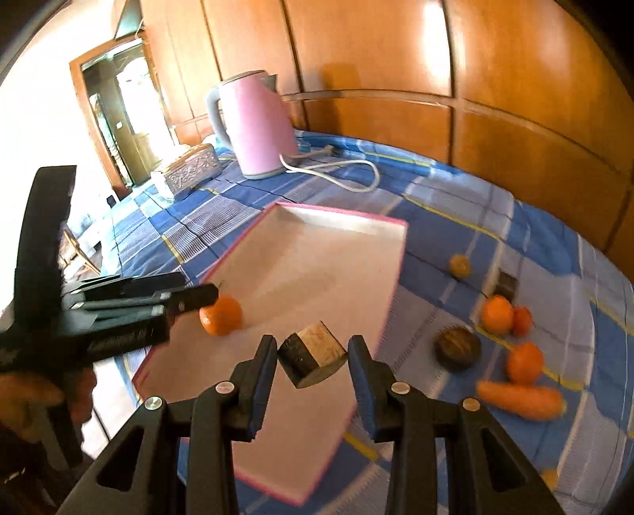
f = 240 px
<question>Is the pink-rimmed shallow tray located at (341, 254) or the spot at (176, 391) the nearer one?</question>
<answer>The spot at (176, 391)</answer>
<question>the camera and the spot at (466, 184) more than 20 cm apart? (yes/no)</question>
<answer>Yes</answer>
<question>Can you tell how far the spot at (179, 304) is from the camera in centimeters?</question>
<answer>Roughly 14.1 cm</answer>
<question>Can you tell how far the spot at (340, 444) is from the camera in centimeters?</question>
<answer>Roughly 15.0 cm</answer>
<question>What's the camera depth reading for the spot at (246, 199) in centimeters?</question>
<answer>Roughly 43.3 cm</answer>
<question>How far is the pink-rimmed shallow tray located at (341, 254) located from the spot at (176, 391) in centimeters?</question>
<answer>Roughly 23.7 cm</answer>
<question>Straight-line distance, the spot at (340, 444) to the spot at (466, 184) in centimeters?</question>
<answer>Roughly 43.8 cm</answer>
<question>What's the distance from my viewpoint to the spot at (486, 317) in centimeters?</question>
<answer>Roughly 18.8 cm</answer>
